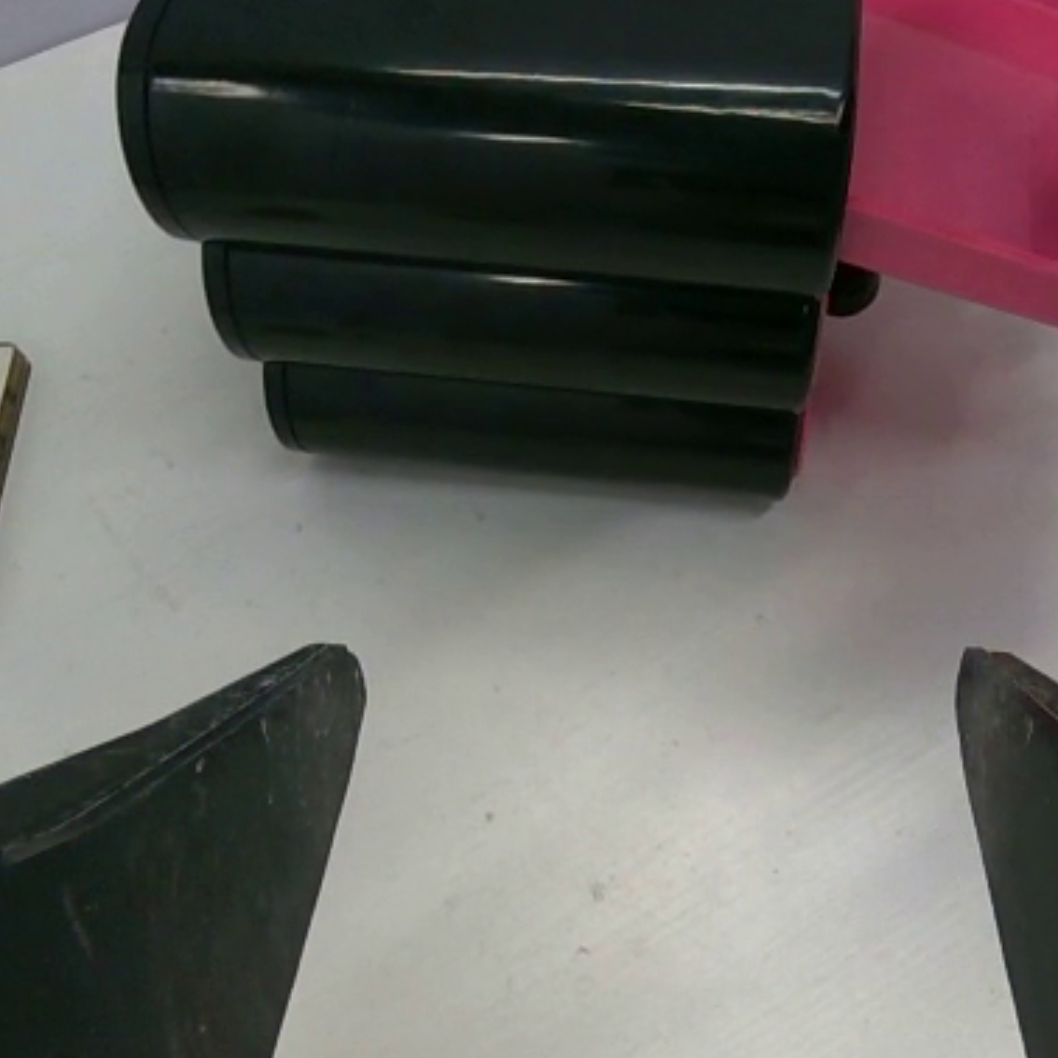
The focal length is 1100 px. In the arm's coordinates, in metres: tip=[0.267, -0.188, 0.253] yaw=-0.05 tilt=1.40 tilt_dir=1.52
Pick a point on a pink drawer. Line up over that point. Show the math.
Pink drawer: at (995, 149)
Spot straight below the gripper: (650, 963)
Error right in the image ≈ 0.107 m
Error up in the image ≈ 0.238 m
Image right, in the arm's axes = (cos(yaw), sin(yaw)) = (cos(-0.05), sin(-0.05)) = (0.999, -0.050)
Image up, in the arm's axes = (-sin(yaw), cos(yaw)) = (0.050, 0.999)
Move = error right * image right + error up * image up = 0.107 * (0.999, -0.050) + 0.238 * (0.050, 0.999) = (0.119, 0.232) m
Target = tip + move = (0.267, -0.188) + (0.119, 0.232) = (0.386, 0.044) m
Length of the move = sqrt(0.119^2 + 0.232^2) = 0.261 m
Lined up before moving (within 0.02 m)? 0.261 >= 0.02, so no
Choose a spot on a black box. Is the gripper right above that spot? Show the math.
Black box: at (494, 37)
Spot straight below the gripper: (650, 963)
Error right in the image ≈ -0.047 m
Error up in the image ≈ 0.196 m
Image right, in the arm's axes = (cos(yaw), sin(yaw)) = (cos(-0.05), sin(-0.05)) = (0.999, -0.050)
Image up, in the arm's axes = (-sin(yaw), cos(yaw)) = (0.050, 0.999)
Move = error right * image right + error up * image up = -0.047 * (0.999, -0.050) + 0.196 * (0.050, 0.999) = (-0.037, 0.198) m
Target = tip + move = (0.267, -0.188) + (-0.037, 0.198) = (0.230, 0.010) m
Length of the move = sqrt((-0.037)^2 + 0.198^2) = 0.201 m
Lined up (within 0.02 m)? 0.201 >= 0.02, so no
